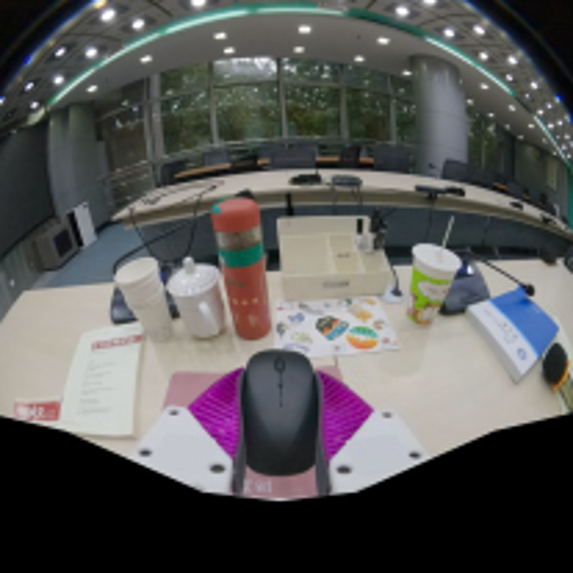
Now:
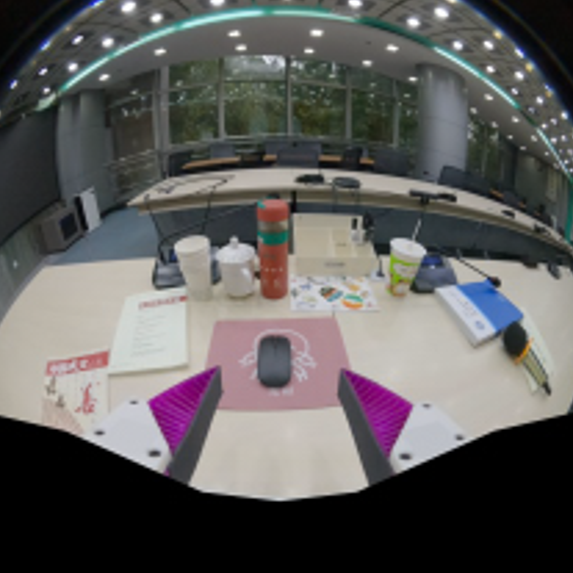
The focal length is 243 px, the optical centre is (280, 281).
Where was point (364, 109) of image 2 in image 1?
[359, 109]
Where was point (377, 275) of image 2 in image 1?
[393, 294]
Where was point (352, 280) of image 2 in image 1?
[361, 305]
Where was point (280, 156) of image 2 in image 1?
[275, 159]
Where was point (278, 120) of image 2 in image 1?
[273, 125]
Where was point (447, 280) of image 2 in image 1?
[478, 294]
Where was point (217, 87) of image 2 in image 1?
[208, 93]
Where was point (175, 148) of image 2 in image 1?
[171, 157]
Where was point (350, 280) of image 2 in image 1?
[357, 305]
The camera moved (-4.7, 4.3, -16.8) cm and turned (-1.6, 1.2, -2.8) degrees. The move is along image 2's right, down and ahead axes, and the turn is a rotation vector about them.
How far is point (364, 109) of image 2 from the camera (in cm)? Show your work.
In image 1: (359, 109)
Lens distortion: too large to triangulate
Estimated depth ≈ 410.2 cm
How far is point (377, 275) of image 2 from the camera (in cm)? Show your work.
In image 1: (393, 294)
Lens distortion: too large to triangulate
Estimated depth ≈ 65.6 cm
